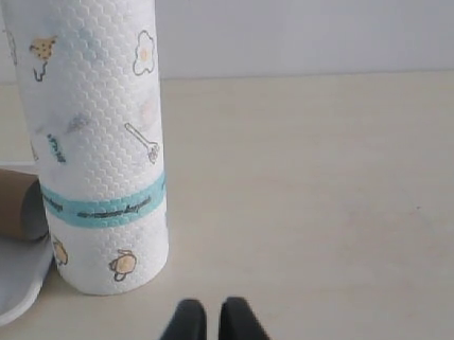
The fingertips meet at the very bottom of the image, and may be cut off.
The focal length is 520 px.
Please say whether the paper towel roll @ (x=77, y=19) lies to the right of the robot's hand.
Nope
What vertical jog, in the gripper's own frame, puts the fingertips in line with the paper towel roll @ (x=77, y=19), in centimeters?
6.3cm up
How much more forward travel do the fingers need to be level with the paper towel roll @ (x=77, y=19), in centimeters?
Approximately 17.7cm
